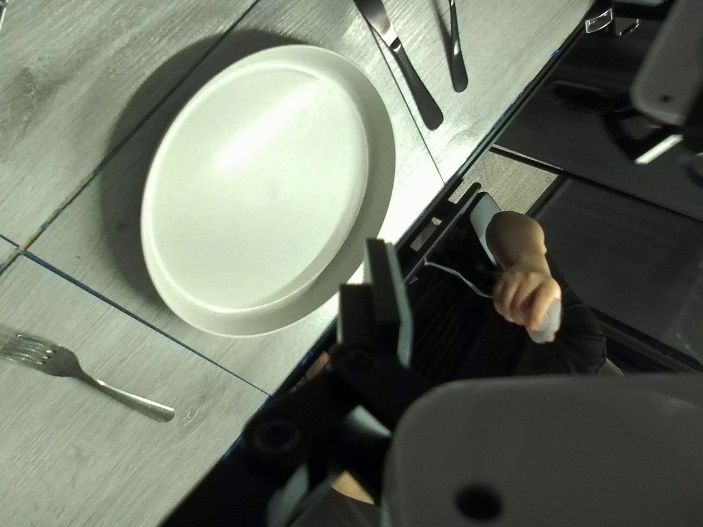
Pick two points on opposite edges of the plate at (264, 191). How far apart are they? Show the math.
Physical size ≈ 25.1 cm
Opposite edges: (191, 325), (343, 56)
Size in pixels = √((343 − 191)² + (325 − 56)²) = 309 px
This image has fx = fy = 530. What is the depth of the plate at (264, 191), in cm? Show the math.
Distance from the camera = focal length × physical size / size in pixels = 530 × 25.1 / 309 = 43.1 cm
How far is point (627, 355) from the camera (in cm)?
200.1
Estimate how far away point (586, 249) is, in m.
2.360
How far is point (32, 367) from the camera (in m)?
0.385
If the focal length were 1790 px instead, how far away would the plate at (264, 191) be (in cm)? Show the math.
Distance from the camera = focal length × physical size / size in pixels = 1790 × 25.1 / 309 = 145.4 cm
